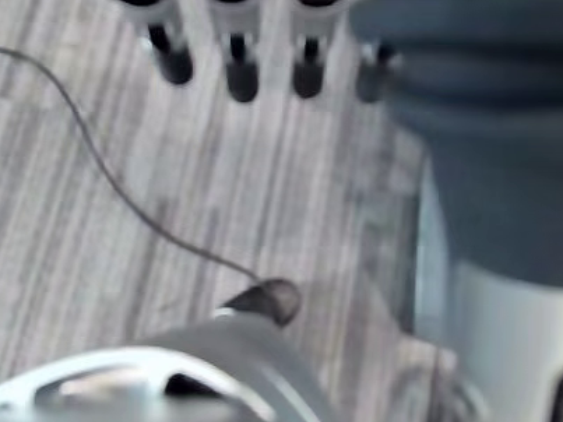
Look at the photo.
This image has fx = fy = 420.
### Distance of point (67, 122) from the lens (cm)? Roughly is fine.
Somewhere near 56 cm.

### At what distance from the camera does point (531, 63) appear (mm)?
Roughly 51 mm.

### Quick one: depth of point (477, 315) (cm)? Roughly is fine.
Close to 13 cm.

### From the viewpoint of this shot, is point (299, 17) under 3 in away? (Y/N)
N

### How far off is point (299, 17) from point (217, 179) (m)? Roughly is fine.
Approximately 0.45 m.

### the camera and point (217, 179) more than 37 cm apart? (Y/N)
Y

